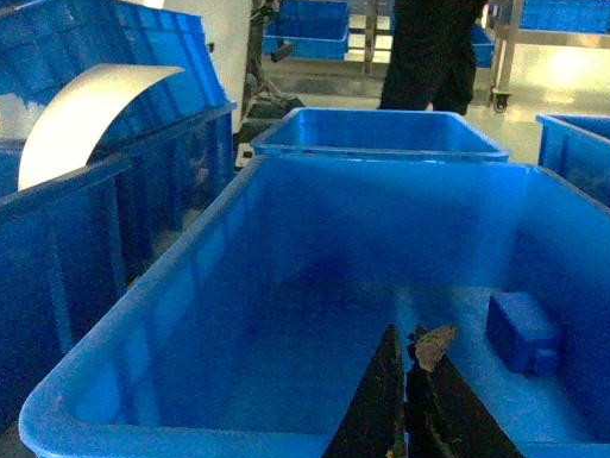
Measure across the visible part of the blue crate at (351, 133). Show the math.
Real size ≈ 31.3 cm
Edge pixels: (266, 131), (489, 138)
Size in pixels = √((489 - 266)² + (138 - 131)²) = 223 px
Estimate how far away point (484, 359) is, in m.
0.451
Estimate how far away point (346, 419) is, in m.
0.073
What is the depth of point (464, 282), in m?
0.572
